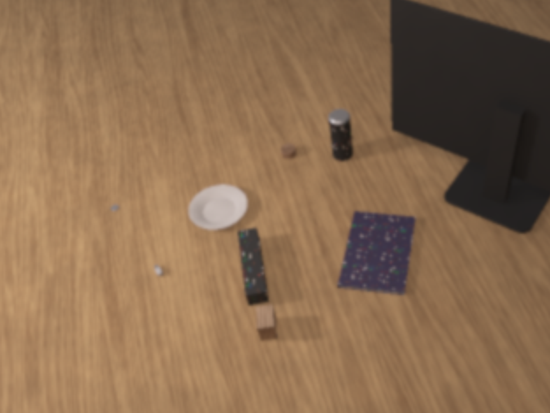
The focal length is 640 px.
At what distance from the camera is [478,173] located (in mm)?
1512

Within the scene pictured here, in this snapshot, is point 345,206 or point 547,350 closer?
point 547,350

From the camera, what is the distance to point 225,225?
1.512m

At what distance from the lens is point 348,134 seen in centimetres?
155.4

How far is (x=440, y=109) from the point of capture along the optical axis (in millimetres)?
1404

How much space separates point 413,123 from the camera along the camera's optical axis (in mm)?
1488

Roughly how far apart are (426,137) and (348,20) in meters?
0.687

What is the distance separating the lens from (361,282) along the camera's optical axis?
1357 millimetres

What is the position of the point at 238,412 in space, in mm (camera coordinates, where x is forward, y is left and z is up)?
(1220, 70, -392)

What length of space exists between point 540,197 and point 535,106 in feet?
0.945

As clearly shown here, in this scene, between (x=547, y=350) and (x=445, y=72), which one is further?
(x=445, y=72)

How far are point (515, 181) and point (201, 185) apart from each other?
77.1 cm

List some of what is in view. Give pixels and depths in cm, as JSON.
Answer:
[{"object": "monitor", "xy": [526, 115], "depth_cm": 126.0}, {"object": "book", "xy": [376, 253], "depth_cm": 139.9}, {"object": "can", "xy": [341, 134], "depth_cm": 154.4}, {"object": "box", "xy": [252, 266], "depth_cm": 139.2}]

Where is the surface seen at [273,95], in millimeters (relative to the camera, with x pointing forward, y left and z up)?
(1827, 3, 311)

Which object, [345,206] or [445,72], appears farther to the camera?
[345,206]

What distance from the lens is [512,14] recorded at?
1929 millimetres

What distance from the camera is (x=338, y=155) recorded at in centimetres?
160.0

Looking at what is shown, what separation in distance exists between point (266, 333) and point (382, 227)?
1.209 ft
